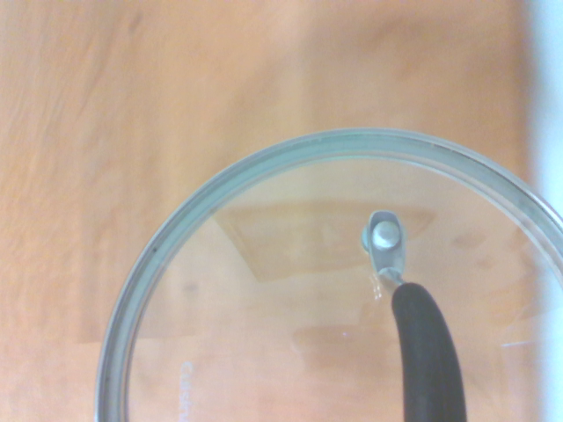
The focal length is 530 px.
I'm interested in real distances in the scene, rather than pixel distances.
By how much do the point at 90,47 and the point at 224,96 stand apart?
57 mm

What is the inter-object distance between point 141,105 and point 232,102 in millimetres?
36

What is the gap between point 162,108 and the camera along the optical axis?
211 mm

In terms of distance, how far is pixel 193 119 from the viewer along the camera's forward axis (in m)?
0.210

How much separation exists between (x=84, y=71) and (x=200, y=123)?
0.051 meters

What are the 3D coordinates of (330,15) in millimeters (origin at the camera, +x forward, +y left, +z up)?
(212, -19, 75)

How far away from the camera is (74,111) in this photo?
212 millimetres

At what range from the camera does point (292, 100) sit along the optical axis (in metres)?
0.209

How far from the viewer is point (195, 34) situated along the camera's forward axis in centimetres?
21.2

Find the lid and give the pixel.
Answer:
(265,307)

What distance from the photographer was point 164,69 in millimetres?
212

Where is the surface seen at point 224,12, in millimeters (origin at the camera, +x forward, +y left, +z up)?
(213, 23, 77)

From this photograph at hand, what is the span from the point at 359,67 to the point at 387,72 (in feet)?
0.036

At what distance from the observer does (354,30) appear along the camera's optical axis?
0.692 feet

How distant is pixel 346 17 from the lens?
21.1 centimetres
